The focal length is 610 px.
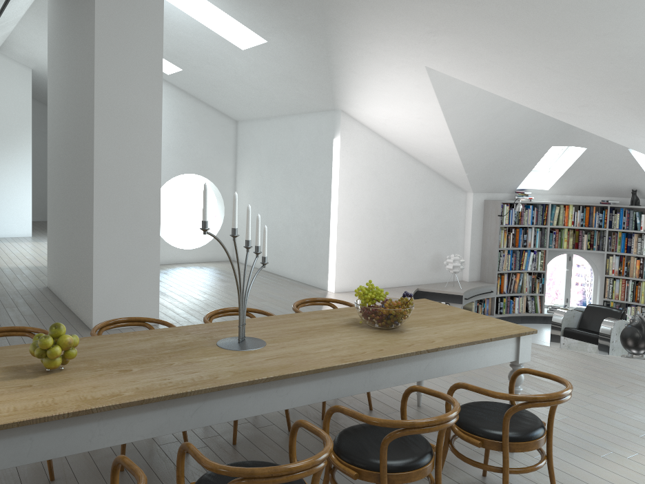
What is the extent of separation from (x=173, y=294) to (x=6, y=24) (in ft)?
18.2

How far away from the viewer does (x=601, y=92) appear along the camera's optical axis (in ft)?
18.1

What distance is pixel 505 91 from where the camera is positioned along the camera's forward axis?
20.3ft

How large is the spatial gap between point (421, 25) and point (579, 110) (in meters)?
1.82

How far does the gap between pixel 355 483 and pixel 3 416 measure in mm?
1958

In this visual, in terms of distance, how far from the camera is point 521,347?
150 inches

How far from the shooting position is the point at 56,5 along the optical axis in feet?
25.0

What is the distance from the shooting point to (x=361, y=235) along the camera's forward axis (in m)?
9.00

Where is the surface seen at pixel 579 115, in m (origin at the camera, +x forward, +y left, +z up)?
(6.09, -2.57, 1.26)

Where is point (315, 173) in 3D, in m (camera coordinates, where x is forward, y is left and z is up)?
(9.14, 0.10, 1.03)

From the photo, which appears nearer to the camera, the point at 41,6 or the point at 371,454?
the point at 371,454

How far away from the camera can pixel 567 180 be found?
10059mm

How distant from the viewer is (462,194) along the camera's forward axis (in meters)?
10.1

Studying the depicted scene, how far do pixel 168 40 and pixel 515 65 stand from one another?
5012 mm

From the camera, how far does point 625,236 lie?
9965mm

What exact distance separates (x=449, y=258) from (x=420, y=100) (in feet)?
10.6

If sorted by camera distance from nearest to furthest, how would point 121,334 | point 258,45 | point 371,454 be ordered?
point 371,454, point 121,334, point 258,45

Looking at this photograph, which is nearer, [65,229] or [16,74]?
[65,229]

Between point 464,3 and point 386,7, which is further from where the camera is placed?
point 386,7

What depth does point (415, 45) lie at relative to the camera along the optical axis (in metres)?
5.94

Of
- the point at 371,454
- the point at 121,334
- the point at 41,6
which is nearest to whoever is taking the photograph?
the point at 371,454

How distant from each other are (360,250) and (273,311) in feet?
6.62

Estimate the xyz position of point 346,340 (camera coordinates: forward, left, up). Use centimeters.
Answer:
(342, -13, -55)
